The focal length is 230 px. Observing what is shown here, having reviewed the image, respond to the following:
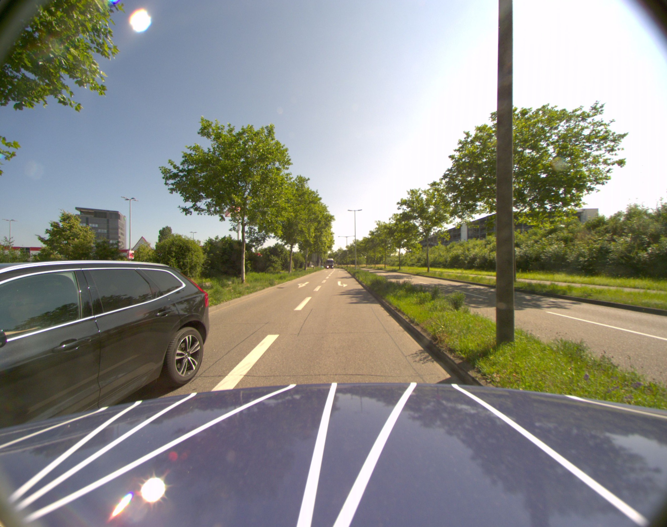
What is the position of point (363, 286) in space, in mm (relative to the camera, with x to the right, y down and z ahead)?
(1960, 1407, 15997)

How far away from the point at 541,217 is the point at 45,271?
27890 mm

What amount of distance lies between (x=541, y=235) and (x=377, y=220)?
33.9 m

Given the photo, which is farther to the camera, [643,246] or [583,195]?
[643,246]

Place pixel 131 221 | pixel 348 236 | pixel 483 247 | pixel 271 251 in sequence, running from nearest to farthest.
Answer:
1. pixel 131 221
2. pixel 483 247
3. pixel 271 251
4. pixel 348 236

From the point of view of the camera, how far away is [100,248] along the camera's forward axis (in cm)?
1365

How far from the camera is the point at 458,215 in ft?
63.4

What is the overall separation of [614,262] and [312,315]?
86.1 feet

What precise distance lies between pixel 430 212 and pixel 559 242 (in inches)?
560

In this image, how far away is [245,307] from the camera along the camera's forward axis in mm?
9693

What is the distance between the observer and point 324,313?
8098 millimetres

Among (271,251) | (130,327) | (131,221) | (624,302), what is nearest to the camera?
(130,327)

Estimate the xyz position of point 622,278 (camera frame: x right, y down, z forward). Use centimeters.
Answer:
(2167, 90, 1765)

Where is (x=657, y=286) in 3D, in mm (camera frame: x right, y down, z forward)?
(18947, 1186, 13761)

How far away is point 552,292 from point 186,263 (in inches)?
951

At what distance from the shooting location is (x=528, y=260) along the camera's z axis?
27.0m

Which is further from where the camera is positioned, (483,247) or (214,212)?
(483,247)

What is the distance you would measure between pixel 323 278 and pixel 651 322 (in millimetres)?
21754

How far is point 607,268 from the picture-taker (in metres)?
19.7

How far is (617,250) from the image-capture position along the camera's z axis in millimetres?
18884

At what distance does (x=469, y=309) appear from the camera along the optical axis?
8.62m

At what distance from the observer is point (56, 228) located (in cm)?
1852

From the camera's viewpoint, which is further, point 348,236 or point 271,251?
point 348,236
